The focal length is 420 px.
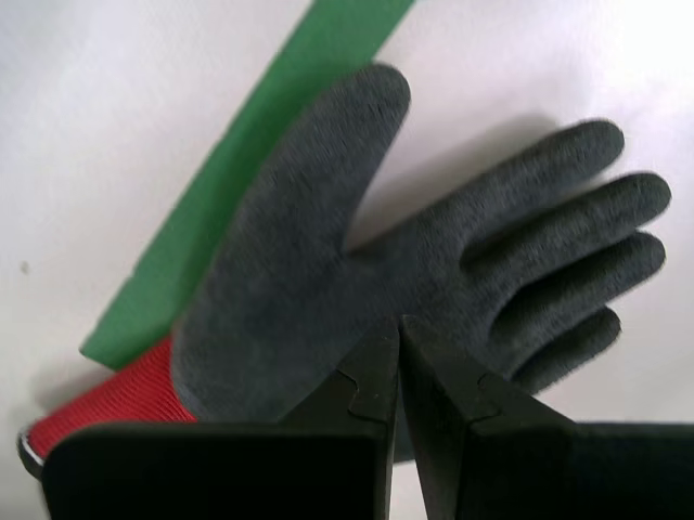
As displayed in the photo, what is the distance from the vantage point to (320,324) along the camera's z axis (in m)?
0.139

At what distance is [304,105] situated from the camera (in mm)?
140

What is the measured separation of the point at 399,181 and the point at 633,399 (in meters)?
0.159

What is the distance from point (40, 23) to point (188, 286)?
9.1cm

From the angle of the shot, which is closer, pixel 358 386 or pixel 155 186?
pixel 358 386

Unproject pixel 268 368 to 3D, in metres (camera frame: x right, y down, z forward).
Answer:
(-0.028, 0.038, 0.148)

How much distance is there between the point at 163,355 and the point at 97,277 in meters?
0.036

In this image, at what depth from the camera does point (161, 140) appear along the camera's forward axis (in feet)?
0.453

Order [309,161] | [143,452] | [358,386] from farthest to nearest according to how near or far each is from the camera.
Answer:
[309,161] > [358,386] > [143,452]

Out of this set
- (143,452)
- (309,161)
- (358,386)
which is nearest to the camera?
(143,452)

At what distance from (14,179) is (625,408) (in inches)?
10.60

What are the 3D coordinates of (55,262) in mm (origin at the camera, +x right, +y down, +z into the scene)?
(-102, 1, 147)

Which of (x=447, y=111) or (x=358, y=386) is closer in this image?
(x=358, y=386)

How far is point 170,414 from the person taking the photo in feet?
0.509

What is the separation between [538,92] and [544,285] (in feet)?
0.223

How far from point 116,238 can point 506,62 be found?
5.81 inches

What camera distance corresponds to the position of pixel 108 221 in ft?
0.474

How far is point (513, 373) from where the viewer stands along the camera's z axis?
150mm

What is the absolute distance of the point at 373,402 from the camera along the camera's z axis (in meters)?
0.061

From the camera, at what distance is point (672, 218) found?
0.557 feet

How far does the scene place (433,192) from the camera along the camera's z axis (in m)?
0.155

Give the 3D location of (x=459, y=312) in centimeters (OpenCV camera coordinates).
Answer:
(3.5, 1.6, 13.4)

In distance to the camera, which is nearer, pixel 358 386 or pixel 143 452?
pixel 143 452
